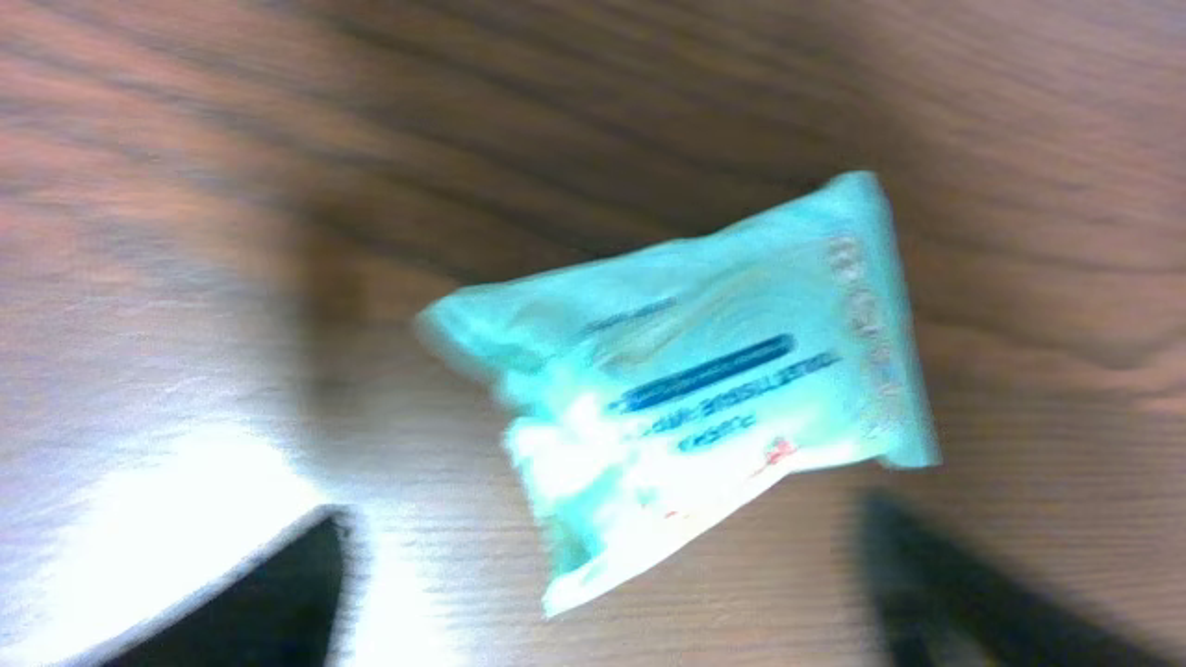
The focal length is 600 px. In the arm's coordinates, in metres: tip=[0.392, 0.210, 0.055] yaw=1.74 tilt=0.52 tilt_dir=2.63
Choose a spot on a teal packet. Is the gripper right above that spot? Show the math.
Teal packet: pixel (714, 401)
Spot straight below the gripper: (506, 461)
Offset right in the picture ≈ 0.047 m
Offset up in the picture ≈ 0.015 m
Picture right, in the arm's axes = (cos(yaw), sin(yaw)) = (cos(1.74), sin(1.74)) = (-0.168, 0.986)
Picture up, in the arm's axes = (-sin(yaw), cos(yaw)) = (-0.986, -0.168)
Move = offset right × picture right + offset up × picture up = 0.047 × (-0.168, 0.986) + 0.015 × (-0.986, -0.168) = (-0.023, 0.044) m
Goal = tip + move = (0.392, 0.210) + (-0.023, 0.044) = (0.369, 0.254) m
Length of the move = √((-0.023)² + 0.044²) = 0.050 m
Lined up (within 0.02 m)? 0.050 ≥ 0.02, so no
